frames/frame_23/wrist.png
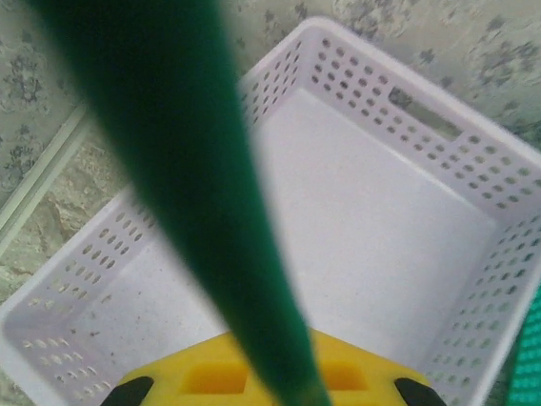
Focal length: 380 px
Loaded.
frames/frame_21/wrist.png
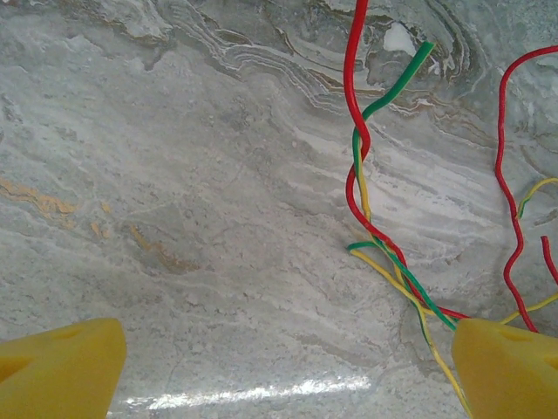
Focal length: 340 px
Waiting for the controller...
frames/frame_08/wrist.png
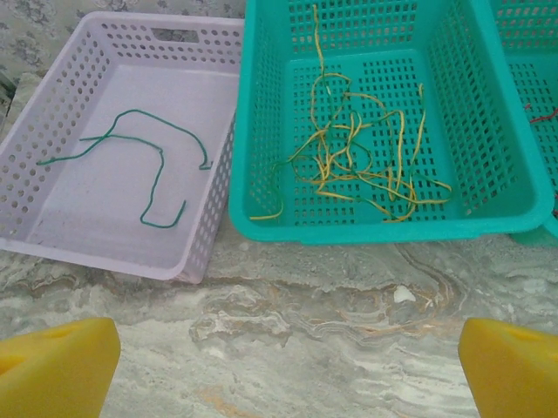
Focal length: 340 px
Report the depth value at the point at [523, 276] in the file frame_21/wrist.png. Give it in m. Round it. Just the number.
0.21
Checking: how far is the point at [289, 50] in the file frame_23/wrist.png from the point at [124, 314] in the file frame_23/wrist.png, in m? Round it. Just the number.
0.25
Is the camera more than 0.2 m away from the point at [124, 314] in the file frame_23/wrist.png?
yes
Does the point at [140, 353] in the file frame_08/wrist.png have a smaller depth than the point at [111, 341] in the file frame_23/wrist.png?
no
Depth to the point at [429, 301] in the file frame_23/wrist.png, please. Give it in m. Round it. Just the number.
0.32
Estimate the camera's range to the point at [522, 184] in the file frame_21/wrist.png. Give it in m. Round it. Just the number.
0.21
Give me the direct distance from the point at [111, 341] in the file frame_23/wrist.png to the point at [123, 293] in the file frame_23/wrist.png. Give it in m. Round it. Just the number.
0.04
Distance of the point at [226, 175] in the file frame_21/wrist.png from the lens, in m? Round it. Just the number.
0.16
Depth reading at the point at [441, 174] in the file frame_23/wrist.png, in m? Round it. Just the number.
0.35
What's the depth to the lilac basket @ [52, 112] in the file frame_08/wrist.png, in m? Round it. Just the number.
0.43
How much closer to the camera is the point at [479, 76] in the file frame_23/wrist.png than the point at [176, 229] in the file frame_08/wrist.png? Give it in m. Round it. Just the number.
0.09
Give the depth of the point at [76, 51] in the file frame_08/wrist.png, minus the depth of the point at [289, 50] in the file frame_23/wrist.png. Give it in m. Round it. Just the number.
0.14
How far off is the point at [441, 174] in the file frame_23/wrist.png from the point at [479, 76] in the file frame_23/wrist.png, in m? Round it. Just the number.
0.09
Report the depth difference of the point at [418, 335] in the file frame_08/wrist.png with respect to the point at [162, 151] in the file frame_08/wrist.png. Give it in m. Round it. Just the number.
-0.11
